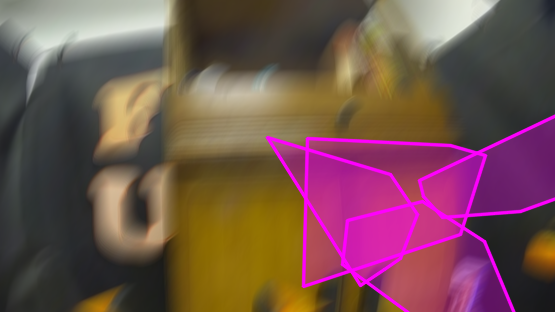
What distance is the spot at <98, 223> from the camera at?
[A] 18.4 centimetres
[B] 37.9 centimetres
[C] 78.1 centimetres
[C] 78.1 centimetres
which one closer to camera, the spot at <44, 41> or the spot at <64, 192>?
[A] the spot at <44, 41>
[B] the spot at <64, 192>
[B] the spot at <64, 192>
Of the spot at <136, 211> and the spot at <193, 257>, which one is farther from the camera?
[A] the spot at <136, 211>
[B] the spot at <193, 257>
[A] the spot at <136, 211>
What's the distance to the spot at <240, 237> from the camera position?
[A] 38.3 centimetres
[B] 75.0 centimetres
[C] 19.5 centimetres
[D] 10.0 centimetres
[A] 38.3 centimetres
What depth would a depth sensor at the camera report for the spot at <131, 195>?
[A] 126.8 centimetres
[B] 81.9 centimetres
[B] 81.9 centimetres
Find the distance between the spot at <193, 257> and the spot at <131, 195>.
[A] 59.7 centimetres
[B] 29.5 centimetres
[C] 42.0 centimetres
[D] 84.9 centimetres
[A] 59.7 centimetres
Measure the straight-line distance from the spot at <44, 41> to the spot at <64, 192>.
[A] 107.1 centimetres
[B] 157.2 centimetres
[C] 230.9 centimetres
[A] 107.1 centimetres
